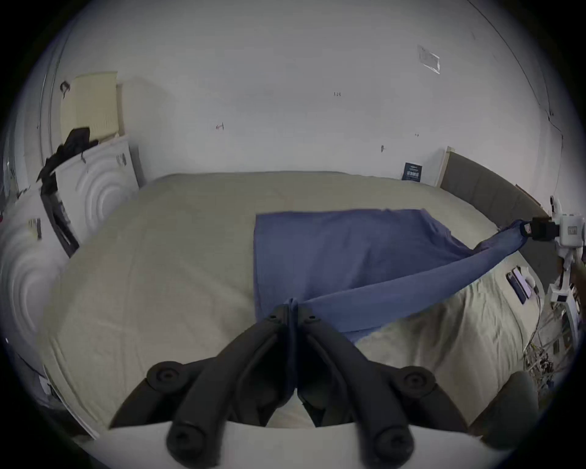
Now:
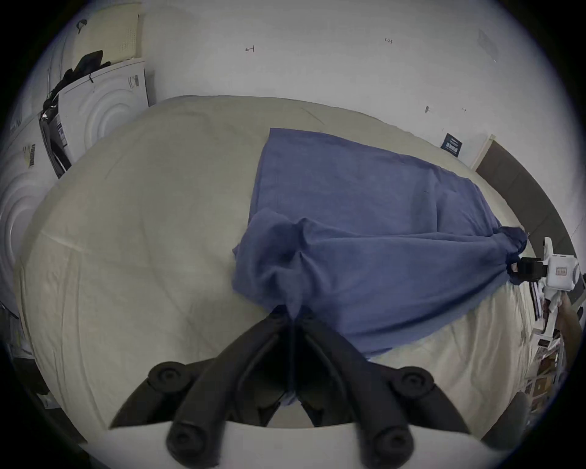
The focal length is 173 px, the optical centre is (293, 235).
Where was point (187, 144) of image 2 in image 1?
[190, 245]
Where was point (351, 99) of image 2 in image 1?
[315, 159]
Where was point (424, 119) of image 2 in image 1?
[381, 157]
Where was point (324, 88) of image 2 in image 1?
[290, 154]
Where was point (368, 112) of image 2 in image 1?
[331, 167]
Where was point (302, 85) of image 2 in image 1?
[270, 155]
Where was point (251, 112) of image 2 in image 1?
[232, 201]
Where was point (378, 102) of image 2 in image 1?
[338, 156]
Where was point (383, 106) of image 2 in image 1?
[344, 158]
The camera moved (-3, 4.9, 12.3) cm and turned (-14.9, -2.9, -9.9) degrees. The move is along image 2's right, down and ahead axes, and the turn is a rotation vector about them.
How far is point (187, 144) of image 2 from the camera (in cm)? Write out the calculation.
In image 1: (190, 245)
Lens distortion: too large to triangulate
Depth: about 24.2 cm
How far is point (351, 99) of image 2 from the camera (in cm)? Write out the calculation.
In image 1: (315, 159)
Lens distortion: too large to triangulate
Depth: about 65.9 cm
